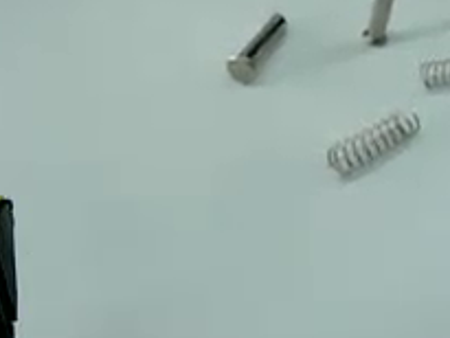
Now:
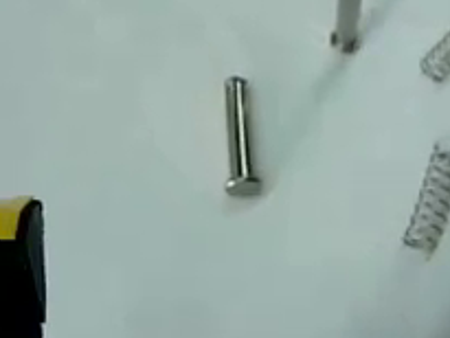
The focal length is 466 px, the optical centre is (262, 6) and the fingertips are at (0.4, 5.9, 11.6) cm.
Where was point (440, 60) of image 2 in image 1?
[437, 73]
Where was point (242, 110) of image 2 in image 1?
[272, 32]
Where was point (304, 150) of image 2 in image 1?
[302, 77]
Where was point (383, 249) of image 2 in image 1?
[313, 157]
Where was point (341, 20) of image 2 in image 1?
[374, 16]
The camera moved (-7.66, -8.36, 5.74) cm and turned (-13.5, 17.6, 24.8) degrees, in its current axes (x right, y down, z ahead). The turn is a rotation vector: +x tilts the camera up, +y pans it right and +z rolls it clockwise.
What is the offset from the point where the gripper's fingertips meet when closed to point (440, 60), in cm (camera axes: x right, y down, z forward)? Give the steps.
In image 1: (437, 73)
Lens distortion: significant, but it mostly cancels in the depth
Corrected for the turn = (437, 73) rotated by (13.5, -17.6, -24.8) degrees = (279, -81)
Shift in x = 279 - 440 = -161 px
Pixels from centre = 279 - 262 = 17 px
Depth = (focal length · move right - pixels from centre · move ahead) / shift = (466 · (-7.66) - 17 · 5.74) / (-161) = (-3569.56 - 97.58) / (-161) = -3667.14 / (-161) = 22.8 cm
Right of the camera ≈ 9.2 cm
Down from the camera ≈ 2.8 cm
Offset = (right, down, depth) - fingertips = (9.2, 2.8, 22.8) - (0.4, 5.9, 11.6) = (8.8, -3.1, 11.2) cm
Would the fingertips close on that exact spot? no
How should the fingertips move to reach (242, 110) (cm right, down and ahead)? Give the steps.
In image 1: (272, 32)
Lens distortion: small
Corrected for the turn = (272, 32) rotated by (13.5, -17.6, -24.8) degrees = (114, -52)
Shift in y = -52 - 110 = -162 px
Pixels from centre = -52 - 6 = -58 px
Depth = (focal length · move down - pixels from centre · move ahead) / shift = (466 · (-8.36) - (-58) · 5.74) / (-162) = (-3895.76 - (-332.92)) / (-162) = -3562.84 / (-162) = 22.0 cm
Right of the camera = (x - centre x) · depth / focal length = (242 - 262) · 22.0 / 466 = -0.9 cm
Down from the camera = (y - centre y) · depth / focal length = (110 - 6) · 22.0 / 466 = 4.9 cm
Offset = (right, down, depth) - fingertips = (-0.9, 4.9, 22.0) - (0.4, 5.9, 11.6) = (-1.3, -1.0, 10.4) cm
Would the fingertips close on that exact spot? no
